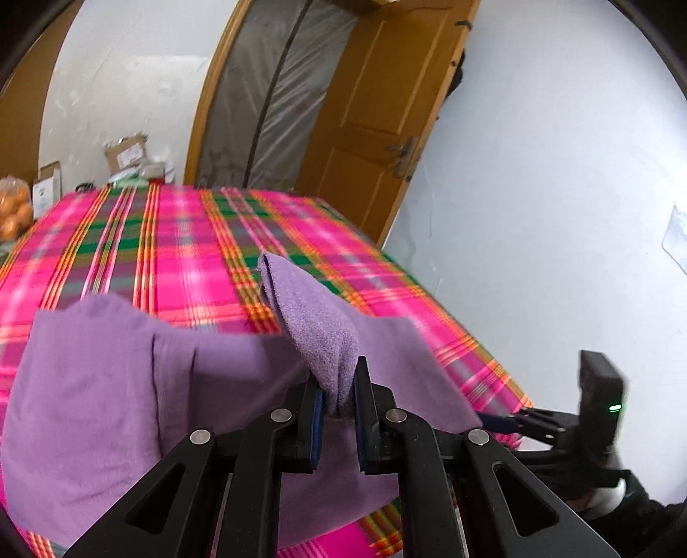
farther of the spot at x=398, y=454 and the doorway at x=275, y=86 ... doorway at x=275, y=86
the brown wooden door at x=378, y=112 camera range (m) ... 1.1
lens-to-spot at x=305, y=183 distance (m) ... 1.7
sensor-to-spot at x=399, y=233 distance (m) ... 1.3
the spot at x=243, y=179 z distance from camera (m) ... 1.6
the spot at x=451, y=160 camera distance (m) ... 1.0
